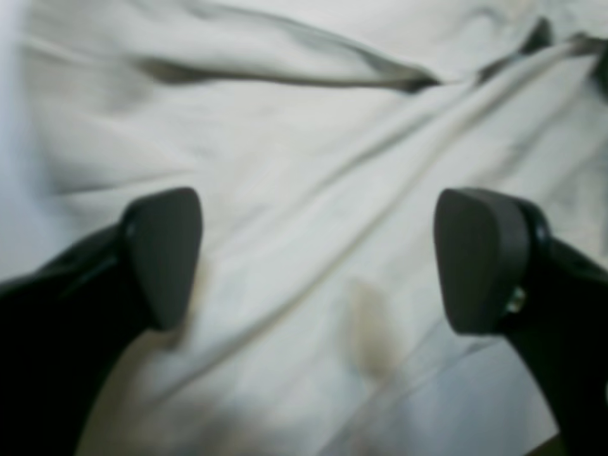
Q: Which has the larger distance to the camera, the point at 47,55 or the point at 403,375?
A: point at 403,375
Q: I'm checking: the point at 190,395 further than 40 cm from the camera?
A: No.
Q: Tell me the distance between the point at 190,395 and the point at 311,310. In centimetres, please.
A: 7.6
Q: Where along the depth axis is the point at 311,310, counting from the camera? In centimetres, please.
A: 20.0
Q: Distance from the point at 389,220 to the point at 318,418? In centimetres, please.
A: 12.6
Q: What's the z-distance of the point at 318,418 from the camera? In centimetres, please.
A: 20.1
